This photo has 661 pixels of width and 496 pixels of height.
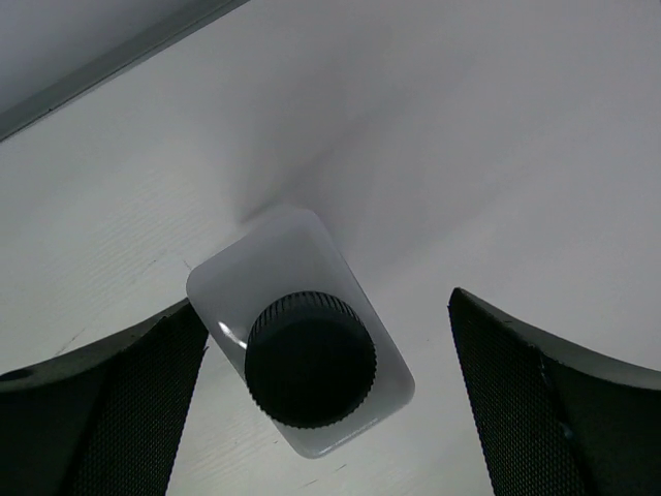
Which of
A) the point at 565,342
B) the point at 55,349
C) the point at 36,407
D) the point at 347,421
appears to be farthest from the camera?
the point at 55,349

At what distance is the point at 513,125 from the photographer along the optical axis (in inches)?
10.79

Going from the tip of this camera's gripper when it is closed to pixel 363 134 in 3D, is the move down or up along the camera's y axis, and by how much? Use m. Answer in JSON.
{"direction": "up", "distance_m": 0.093}

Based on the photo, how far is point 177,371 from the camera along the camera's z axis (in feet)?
0.39

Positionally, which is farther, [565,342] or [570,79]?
[570,79]

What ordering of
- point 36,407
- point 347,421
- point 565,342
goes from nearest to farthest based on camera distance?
point 36,407, point 565,342, point 347,421

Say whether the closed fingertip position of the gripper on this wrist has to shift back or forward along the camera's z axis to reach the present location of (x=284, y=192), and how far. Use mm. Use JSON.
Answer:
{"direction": "forward", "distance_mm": 110}

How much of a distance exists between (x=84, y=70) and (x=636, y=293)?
1.358 ft

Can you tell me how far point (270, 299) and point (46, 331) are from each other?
21.6cm

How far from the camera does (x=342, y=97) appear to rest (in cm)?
25.5

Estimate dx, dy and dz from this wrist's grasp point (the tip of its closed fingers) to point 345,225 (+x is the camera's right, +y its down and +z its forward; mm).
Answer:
(9, -35, 120)

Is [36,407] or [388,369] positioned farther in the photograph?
[388,369]

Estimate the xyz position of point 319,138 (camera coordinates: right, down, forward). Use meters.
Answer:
(-0.009, -0.072, 0.257)

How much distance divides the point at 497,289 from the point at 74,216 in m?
0.29

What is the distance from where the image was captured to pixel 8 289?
24.7 centimetres

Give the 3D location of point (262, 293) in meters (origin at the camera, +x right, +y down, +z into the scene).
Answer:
(-0.021, 0.012, 0.118)

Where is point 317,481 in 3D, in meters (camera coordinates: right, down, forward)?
(-0.012, 0.171, 0.298)

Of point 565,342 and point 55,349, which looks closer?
point 565,342

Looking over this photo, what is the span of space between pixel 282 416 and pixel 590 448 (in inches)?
2.73

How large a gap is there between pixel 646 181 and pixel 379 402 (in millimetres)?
294

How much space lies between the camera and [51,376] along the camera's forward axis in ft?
0.24

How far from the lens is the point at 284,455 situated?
0.29 meters

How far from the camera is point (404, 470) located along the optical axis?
12.07 inches

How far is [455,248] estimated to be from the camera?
0.928ft

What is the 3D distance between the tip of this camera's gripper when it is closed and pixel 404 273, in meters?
0.14

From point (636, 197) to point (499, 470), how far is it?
0.28 meters

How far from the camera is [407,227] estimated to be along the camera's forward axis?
27.5cm
